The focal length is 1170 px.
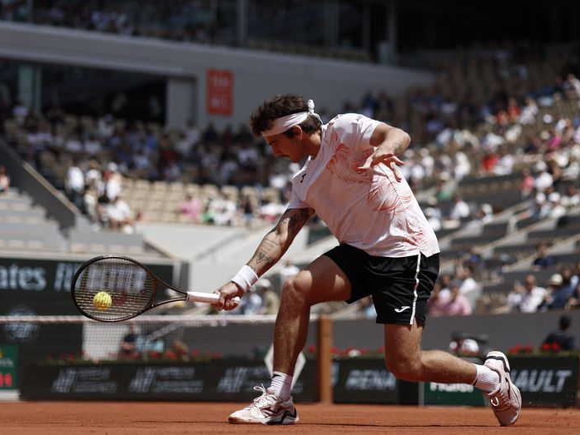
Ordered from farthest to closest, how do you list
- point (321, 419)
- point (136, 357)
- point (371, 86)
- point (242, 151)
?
point (371, 86)
point (242, 151)
point (136, 357)
point (321, 419)

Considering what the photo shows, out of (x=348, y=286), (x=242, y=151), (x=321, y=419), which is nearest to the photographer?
(x=348, y=286)

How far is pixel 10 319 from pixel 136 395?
110 inches

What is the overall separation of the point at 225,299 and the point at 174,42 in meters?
27.9

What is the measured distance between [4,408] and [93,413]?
9.40 ft

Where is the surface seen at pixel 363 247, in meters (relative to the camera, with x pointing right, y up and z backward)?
(0.44, -0.18, -7.08)

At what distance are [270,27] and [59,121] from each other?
350 inches

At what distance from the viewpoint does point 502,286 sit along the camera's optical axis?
20.8 meters

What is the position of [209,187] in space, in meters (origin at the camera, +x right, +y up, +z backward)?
(-2.02, 0.75, -29.24)

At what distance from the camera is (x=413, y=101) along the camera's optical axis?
113ft

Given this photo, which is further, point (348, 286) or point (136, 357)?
point (136, 357)

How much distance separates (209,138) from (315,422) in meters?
24.7

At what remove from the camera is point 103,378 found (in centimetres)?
1869

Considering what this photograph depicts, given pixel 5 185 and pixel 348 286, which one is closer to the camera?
pixel 348 286

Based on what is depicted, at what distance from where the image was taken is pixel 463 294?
21.0 meters

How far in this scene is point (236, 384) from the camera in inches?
699

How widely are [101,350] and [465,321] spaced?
6.31 metres

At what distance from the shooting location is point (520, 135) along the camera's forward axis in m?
28.2

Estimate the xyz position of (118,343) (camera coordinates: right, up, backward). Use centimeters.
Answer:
(-298, -218, -2030)

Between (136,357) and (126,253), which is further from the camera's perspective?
(126,253)

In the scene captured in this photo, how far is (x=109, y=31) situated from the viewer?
108 feet

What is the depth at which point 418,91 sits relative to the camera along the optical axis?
116 feet

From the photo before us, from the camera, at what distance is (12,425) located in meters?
7.50
